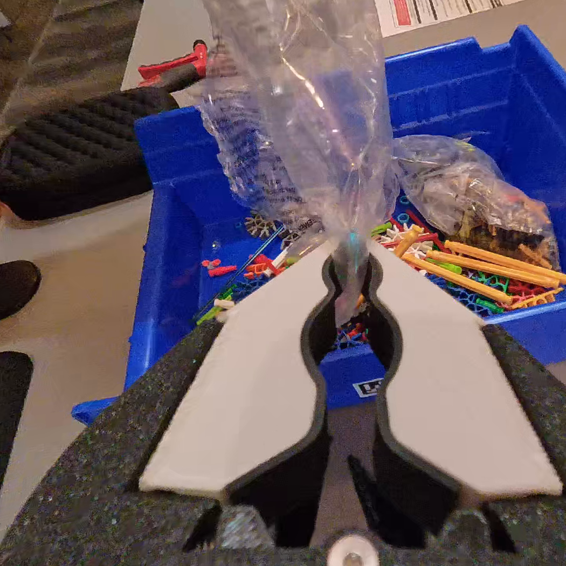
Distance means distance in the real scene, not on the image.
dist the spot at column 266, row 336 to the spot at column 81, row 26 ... 398.6 centimeters
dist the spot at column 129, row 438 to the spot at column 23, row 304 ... 38.4 centimeters
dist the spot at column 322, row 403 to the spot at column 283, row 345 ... 1.7 centimeters
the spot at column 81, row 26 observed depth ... 337.2 centimeters
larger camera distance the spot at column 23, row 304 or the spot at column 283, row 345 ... The spot at column 23, row 304
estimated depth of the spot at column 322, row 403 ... 7.6 centimeters
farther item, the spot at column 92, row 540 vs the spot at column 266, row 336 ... The spot at column 266, row 336
